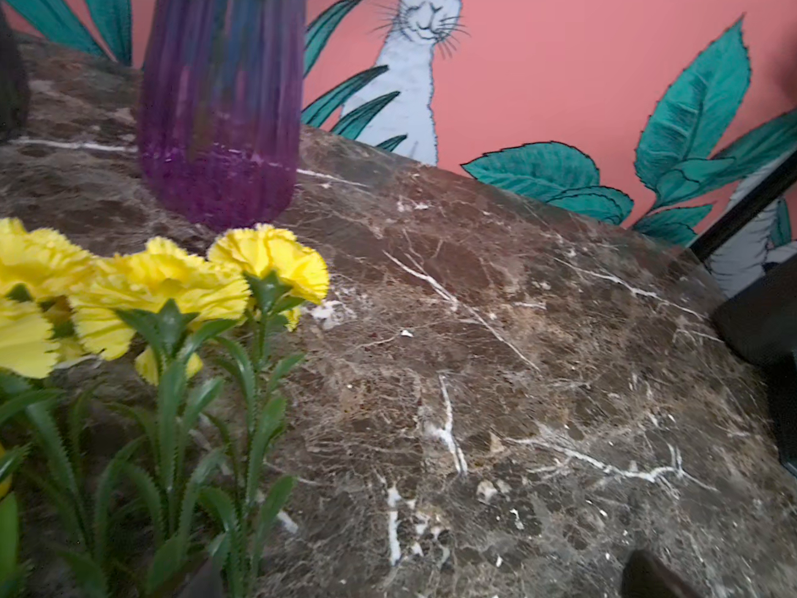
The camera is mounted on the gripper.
1. If the centre marker had to be moved to sit on the yellow carnation at pixel (148, 277), should the marker go left or right?
left
2. If the image is read out row by row starting from the top, is the purple vase at pixel (222, 70) reached after the yellow flower at pixel (263, 249)?
no
3. If you convert top-origin pixel y to y-up coordinates using y' = height - y, which has the larger y', the yellow carnation at pixel (148, 277) or the purple vase at pixel (222, 70)?
the purple vase
